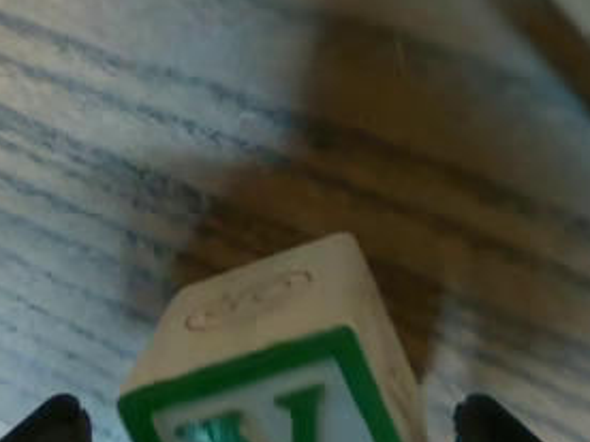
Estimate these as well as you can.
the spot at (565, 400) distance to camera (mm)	108
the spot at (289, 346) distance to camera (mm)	75
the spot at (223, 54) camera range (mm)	96
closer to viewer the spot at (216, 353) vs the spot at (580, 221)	spot at (216, 353)
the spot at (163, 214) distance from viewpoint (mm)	104
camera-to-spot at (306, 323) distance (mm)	77
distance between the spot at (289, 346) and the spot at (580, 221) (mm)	49
